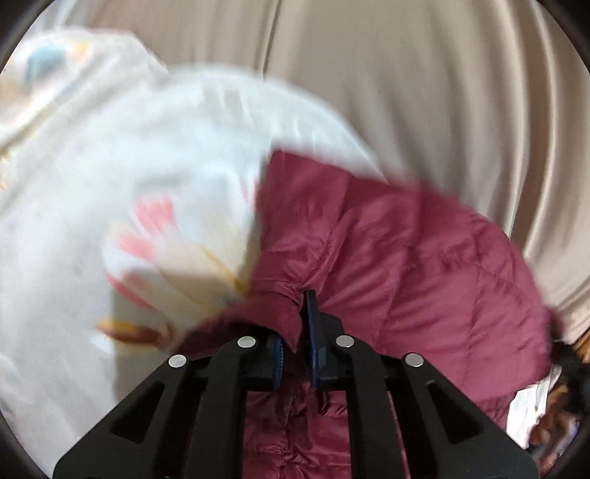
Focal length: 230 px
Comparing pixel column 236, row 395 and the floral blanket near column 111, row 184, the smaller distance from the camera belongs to pixel column 236, row 395.
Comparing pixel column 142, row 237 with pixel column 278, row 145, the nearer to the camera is pixel column 142, row 237.
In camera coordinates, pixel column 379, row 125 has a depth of 27.7 centimeters.
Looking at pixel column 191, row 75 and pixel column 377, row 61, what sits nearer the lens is pixel column 377, row 61.
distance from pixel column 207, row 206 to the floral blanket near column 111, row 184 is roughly 10.5 centimeters
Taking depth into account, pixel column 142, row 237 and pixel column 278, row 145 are 17.6 centimeters apart.
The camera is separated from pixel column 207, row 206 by 19.4 centimeters.
